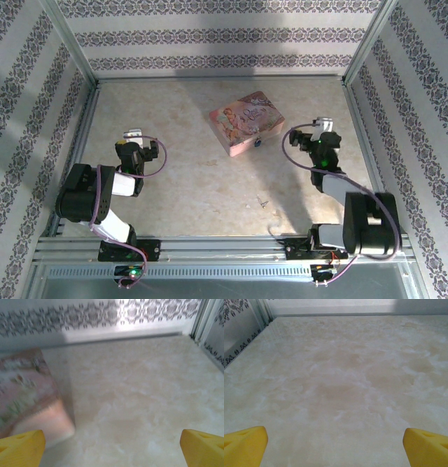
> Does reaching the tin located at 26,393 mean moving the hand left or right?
left
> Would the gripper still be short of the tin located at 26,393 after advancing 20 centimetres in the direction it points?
no
